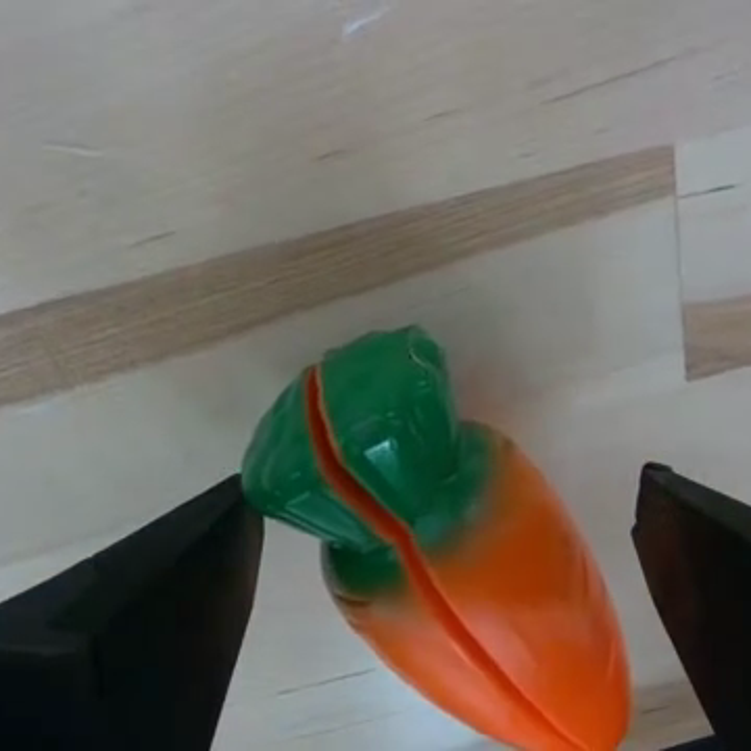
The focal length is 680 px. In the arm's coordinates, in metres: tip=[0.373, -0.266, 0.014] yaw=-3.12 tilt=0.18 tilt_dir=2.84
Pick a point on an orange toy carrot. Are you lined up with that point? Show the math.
Orange toy carrot: pixel (462, 572)
Spot straight below the gripper: (444, 501)
Error right in the picture ≈ -0.001 m
Error up in the picture ≈ -0.003 m
Picture right, in the arm's axes = (cos(yaw), sin(yaw)) = (cos(-3.12), sin(-3.12)) = (-1.000, -0.022)
Picture up, in the arm's axes = (-sin(yaw), cos(yaw)) = (0.022, -1.000)
Move = error right * picture right + error up * picture up = -0.001 * (-1.000, -0.022) + (-0.003) * (0.022, -1.000) = (0.001, 0.003) m
Target = tip + move = (0.373, -0.266) + (0.001, 0.003) = (0.374, -0.263) m
Distance to move = sqrt(0.001^2 + 0.003^2) = 0.003 m
Lined up (within 0.02 m)? 0.003 < 0.02, so yes
